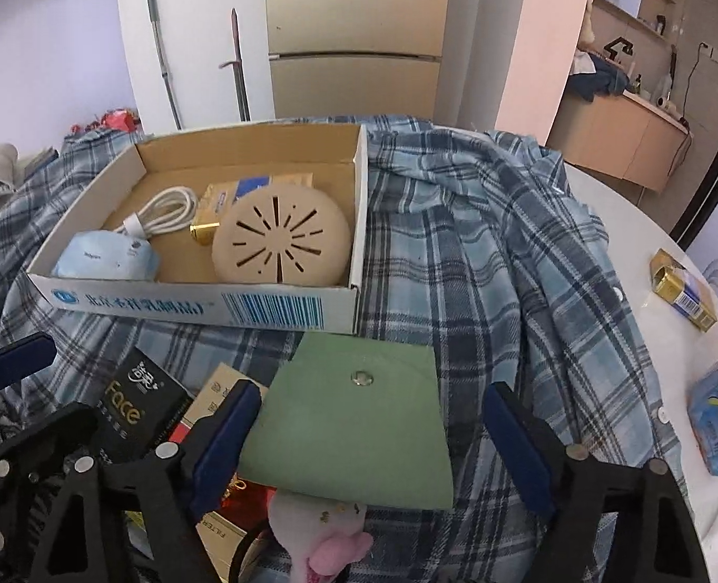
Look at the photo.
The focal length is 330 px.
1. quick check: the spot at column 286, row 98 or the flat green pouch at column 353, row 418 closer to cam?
the flat green pouch at column 353, row 418
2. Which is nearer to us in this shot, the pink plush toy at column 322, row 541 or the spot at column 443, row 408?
the pink plush toy at column 322, row 541
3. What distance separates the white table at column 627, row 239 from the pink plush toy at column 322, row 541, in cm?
36.6 centimetres
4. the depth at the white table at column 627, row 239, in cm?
25.1 centimetres
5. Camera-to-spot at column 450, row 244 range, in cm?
21.4 centimetres
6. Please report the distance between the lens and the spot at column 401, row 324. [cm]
17.9 centimetres
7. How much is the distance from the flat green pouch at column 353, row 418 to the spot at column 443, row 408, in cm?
5.7 centimetres
